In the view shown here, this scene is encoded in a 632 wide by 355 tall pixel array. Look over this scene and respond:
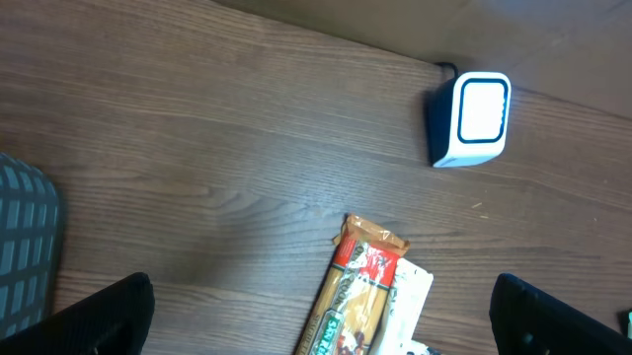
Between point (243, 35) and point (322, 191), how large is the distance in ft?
0.81

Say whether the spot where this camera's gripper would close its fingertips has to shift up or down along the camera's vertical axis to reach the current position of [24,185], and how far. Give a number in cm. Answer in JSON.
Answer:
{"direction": "up", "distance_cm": 2.7}

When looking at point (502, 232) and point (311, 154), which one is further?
point (502, 232)

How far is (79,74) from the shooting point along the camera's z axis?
0.40m

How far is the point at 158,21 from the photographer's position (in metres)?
0.43

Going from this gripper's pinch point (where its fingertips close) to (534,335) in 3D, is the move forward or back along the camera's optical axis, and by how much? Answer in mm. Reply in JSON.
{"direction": "back", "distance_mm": 22}

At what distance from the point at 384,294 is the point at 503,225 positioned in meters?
0.24

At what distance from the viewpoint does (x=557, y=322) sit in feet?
0.21

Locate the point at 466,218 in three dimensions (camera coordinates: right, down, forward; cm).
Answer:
(22.8, 6.1, 49.1)

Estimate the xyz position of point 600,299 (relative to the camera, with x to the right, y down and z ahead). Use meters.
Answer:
(0.468, 0.200, 0.526)

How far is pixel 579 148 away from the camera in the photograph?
0.56 meters

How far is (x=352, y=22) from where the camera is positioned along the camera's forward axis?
453 mm

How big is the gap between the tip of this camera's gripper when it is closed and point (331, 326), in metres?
0.34

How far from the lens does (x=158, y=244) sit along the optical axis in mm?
396

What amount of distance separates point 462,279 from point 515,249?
0.351 feet

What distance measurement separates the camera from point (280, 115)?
0.45 metres

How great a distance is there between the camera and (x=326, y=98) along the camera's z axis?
46.8 cm

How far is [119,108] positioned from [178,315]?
0.27m

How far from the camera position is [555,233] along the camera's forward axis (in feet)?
1.71

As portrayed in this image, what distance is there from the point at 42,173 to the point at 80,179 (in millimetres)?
41

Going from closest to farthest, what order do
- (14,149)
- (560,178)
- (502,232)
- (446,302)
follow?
1. (14,149)
2. (446,302)
3. (502,232)
4. (560,178)

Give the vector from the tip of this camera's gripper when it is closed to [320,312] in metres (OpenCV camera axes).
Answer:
(0.004, 0.136, 0.313)

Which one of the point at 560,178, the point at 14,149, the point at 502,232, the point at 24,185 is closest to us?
the point at 24,185

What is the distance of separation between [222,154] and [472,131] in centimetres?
33.6

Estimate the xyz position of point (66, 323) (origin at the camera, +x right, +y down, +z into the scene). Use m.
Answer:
(-0.053, 0.031, 0.067)

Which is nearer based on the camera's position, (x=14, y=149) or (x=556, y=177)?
(x=14, y=149)

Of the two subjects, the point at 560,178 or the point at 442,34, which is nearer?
the point at 442,34
